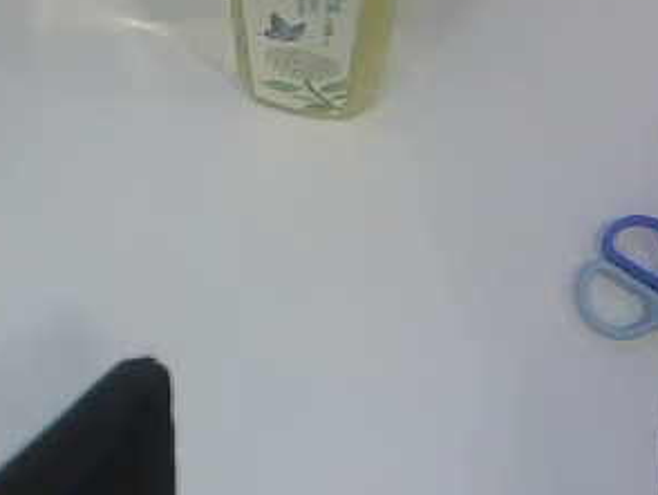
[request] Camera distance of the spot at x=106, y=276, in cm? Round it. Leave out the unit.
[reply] 44
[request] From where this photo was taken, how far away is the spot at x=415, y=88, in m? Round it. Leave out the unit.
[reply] 0.47
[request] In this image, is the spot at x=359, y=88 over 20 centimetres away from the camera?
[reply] yes
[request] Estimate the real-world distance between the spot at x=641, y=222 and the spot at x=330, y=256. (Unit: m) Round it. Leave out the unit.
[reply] 0.13
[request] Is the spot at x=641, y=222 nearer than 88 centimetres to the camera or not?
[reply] yes
